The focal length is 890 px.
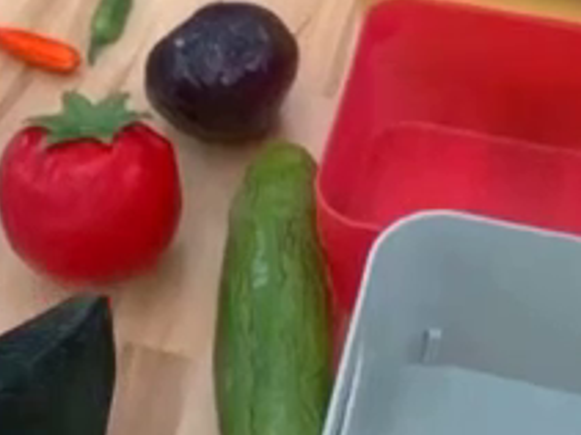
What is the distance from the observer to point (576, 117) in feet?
1.28

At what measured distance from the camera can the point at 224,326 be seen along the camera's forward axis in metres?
0.31

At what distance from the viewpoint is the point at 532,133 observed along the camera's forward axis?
15.84 inches

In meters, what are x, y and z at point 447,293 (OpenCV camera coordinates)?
(0.053, 0.025, 0.300)

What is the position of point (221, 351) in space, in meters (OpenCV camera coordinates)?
(-0.023, 0.045, 0.305)

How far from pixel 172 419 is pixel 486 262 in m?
0.12

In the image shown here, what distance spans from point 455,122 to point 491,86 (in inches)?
1.02

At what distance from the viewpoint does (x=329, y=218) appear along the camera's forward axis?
0.979 ft

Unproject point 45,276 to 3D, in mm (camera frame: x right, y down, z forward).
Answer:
(-95, 23, 353)

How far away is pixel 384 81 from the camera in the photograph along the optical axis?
0.39 m

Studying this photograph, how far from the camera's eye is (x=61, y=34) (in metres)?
0.45

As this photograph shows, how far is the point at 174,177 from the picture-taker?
0.34 metres

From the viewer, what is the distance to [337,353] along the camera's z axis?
31.3 centimetres

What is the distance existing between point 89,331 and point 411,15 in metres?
0.30

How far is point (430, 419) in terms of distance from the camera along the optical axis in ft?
1.04
